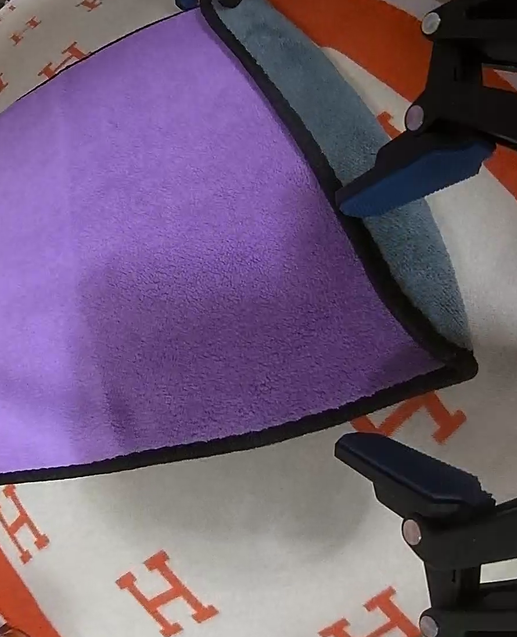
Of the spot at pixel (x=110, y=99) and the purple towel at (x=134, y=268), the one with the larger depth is the spot at pixel (x=110, y=99).
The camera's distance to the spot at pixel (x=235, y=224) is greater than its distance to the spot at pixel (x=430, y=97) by 9cm.
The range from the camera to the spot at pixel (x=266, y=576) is 14cm.
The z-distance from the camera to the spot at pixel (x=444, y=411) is 13cm.
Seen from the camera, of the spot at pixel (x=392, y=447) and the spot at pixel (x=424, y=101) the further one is the spot at pixel (x=392, y=447).
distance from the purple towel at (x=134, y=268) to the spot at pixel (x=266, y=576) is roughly 16cm
